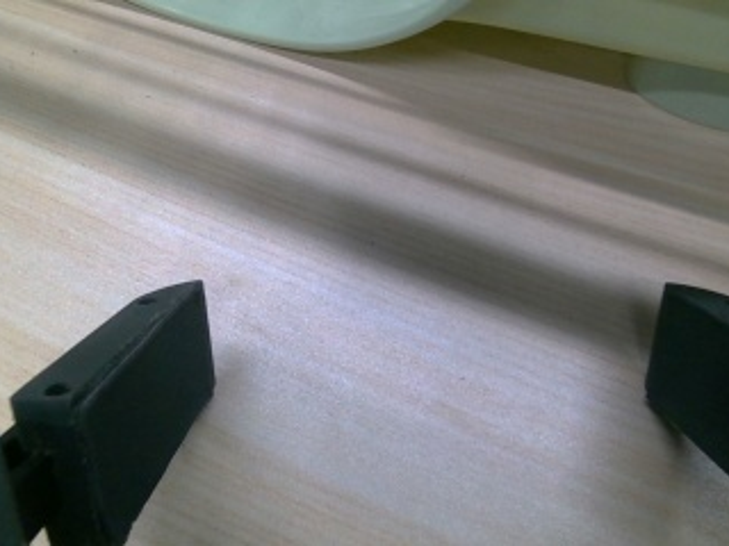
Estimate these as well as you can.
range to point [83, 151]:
0.13 m.
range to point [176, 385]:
0.08 m.
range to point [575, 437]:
0.09 m.
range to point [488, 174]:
0.12 m.
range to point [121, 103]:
0.14 m.
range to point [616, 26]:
0.11 m.
